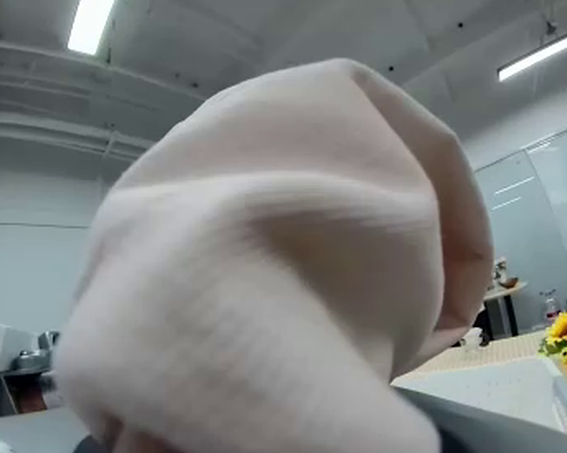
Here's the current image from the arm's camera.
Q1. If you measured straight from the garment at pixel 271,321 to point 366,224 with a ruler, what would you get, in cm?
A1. 4.8 cm.

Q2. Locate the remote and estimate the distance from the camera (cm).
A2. I'd need a view that shows the remote, and this one doesn't.

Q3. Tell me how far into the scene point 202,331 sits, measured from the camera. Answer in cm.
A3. 7.7 cm.

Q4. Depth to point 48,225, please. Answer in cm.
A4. 164.1 cm.

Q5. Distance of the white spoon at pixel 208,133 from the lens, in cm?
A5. I don't see any white spoon in this image.

